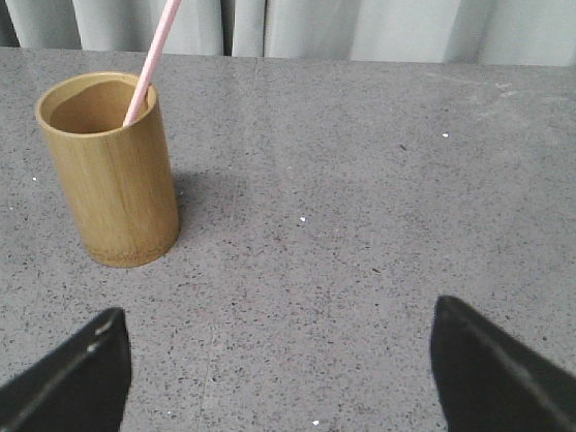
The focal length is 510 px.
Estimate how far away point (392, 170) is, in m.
0.505
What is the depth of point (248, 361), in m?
0.347
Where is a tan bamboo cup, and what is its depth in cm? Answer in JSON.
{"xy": [111, 165], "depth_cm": 33.2}
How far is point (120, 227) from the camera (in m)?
0.371
